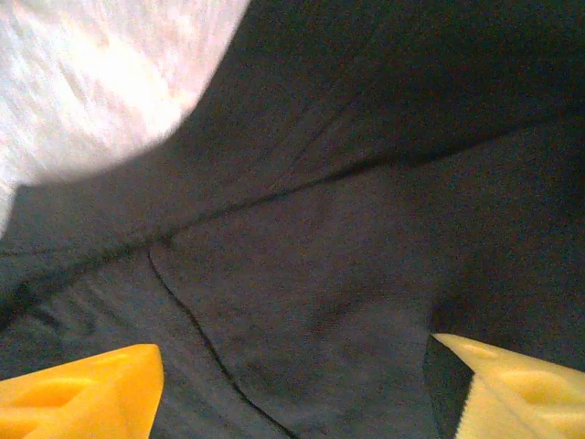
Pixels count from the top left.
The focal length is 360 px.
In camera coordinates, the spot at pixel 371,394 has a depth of 12 centimetres.
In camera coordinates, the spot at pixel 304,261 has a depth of 11 centimetres.
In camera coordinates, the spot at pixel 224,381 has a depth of 14 centimetres.
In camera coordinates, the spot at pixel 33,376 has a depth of 7 centimetres.
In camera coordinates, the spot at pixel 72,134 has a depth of 11 centimetres.
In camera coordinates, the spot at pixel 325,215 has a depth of 10 centimetres.
